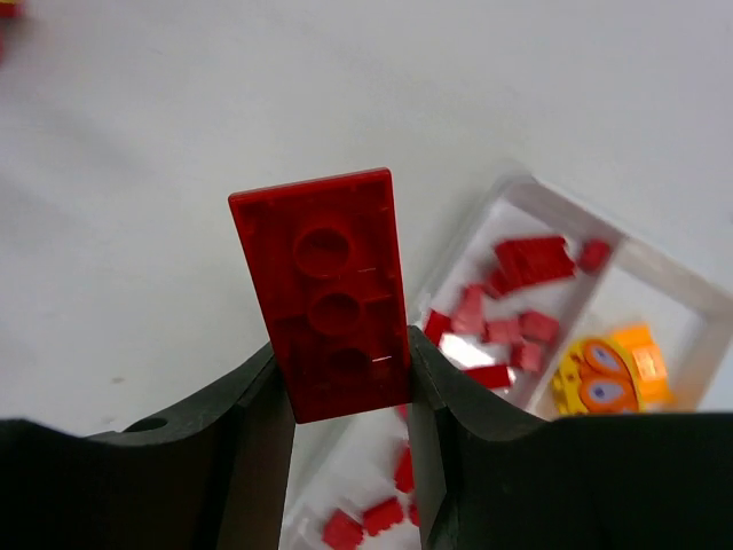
Query: What's the distance from my viewpoint to pixel column 693, row 476? [cm] Answer in JSON.
Result: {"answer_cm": 3.1}
Query: Tell me the distance from the viewpoint to pixel column 495, row 159. [cm] Answer in JSON.
Result: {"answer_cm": 32.4}
Query: Is it pixel column 668, row 508 or pixel column 499, row 366 that's closer to the camera? Answer in JSON.
Result: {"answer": "pixel column 668, row 508"}
